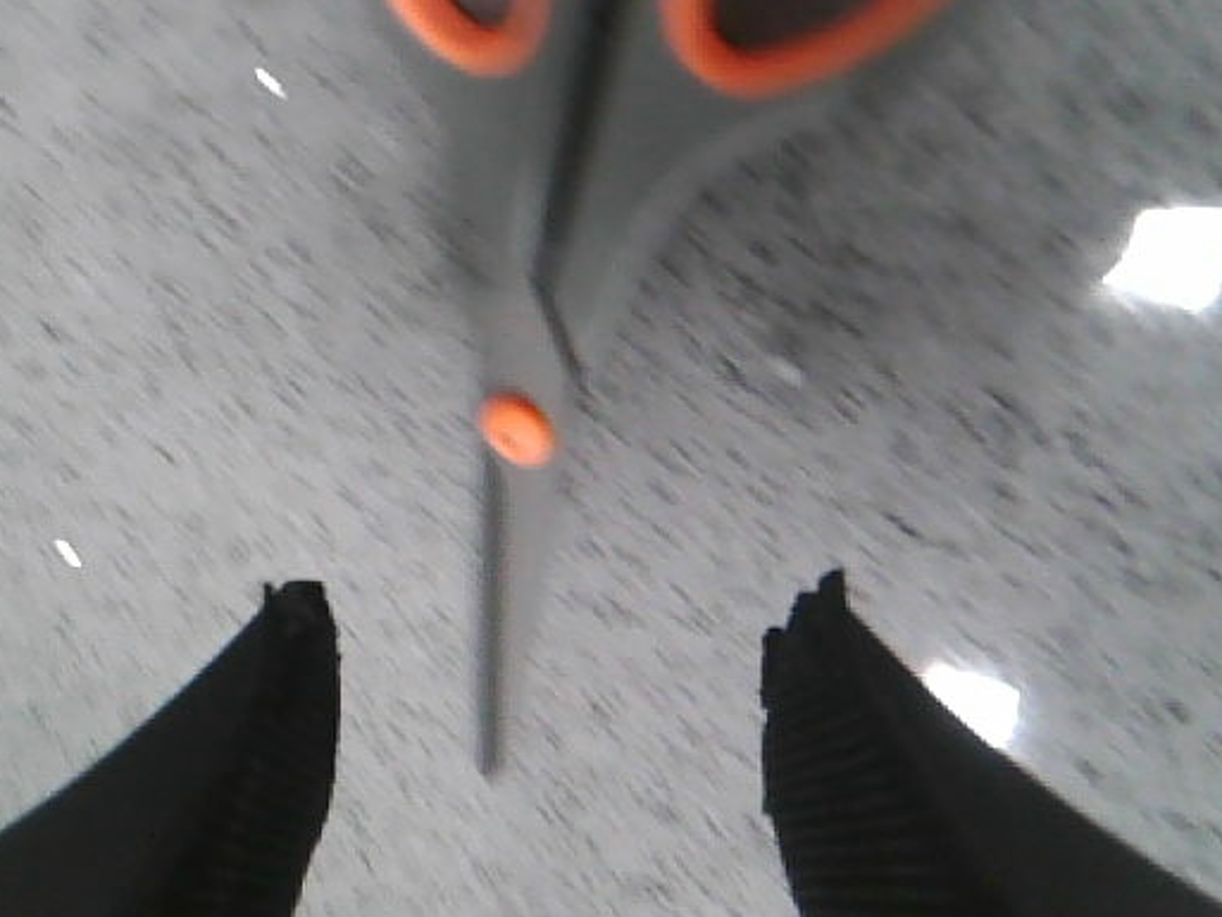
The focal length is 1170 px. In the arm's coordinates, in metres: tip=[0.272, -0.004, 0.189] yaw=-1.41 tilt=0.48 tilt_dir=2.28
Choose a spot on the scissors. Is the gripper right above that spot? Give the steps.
Scissors: at (589, 103)
Spot straight below the gripper: (747, 329)
Offset right in the picture ≈ -0.026 m
Offset up in the picture ≈ 0.029 m
Picture right, in the arm's axes = (cos(yaw), sin(yaw)) = (cos(-1.41), sin(-1.41)) = (0.160, -0.987)
Picture up, in the arm's axes = (-sin(yaw), cos(yaw)) = (0.987, 0.160)
Move = offset right × picture right + offset up × picture up = -0.026 × (0.160, -0.987) + 0.029 × (0.987, 0.160) = (0.024, 0.030) m
Goal = tip + move = (0.272, -0.004) + (0.024, 0.030) = (0.296, 0.026) m
Length of the move = √(0.024² + 0.030²) = 0.038 m
Lined up (within 0.02 m)? 0.038 ≥ 0.02, so no
